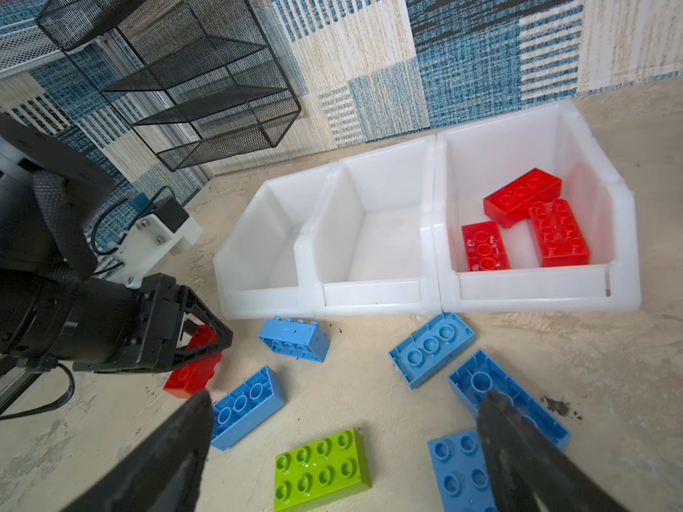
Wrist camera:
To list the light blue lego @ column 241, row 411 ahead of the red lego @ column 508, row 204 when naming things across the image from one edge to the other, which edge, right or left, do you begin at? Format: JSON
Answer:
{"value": "left"}
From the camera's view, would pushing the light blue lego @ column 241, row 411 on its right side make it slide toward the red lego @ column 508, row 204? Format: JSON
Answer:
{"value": "no"}
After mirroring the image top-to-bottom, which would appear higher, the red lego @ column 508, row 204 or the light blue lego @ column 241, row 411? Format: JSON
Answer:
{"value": "the light blue lego"}
